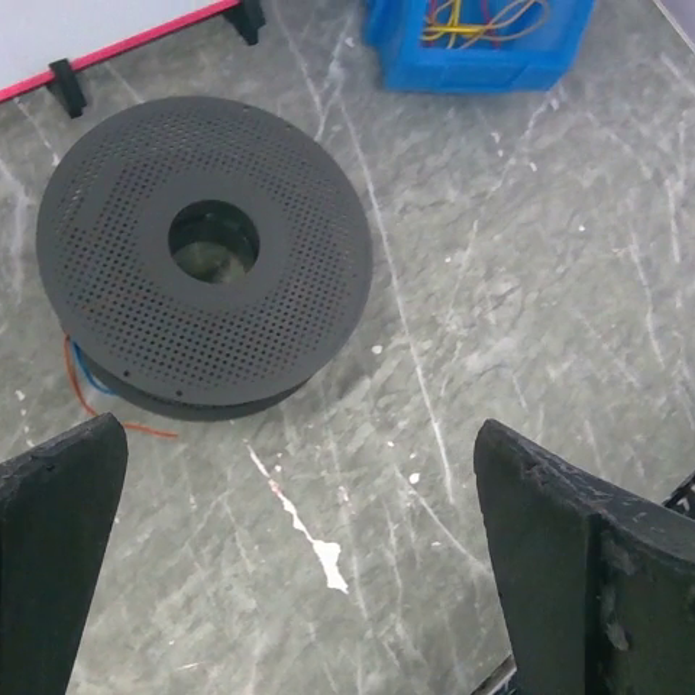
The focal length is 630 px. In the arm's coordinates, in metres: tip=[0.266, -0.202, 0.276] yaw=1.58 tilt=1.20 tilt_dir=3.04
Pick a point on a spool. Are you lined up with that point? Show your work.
Spool: pixel (203, 254)
Where the gripper would land, going straight down: (201, 498)
Offset right in the image: about -0.010 m
Offset up in the image: about 0.166 m
Image right, in the arm's axes = (cos(yaw), sin(yaw)) = (cos(1.58), sin(1.58)) = (-0.009, 1.000)
Image up, in the arm's axes = (-sin(yaw), cos(yaw)) = (-1.000, -0.009)
Move = offset right * image right + offset up * image up = -0.010 * (-0.009, 1.000) + 0.166 * (-1.000, -0.009) = (-0.166, -0.011) m
Goal = tip + move = (0.266, -0.202) + (-0.166, -0.011) = (0.100, -0.213) m
Distance to move = sqrt((-0.166)^2 + (-0.011)^2) = 0.166 m
Lined up (within 0.02 m)? 0.166 >= 0.02, so no
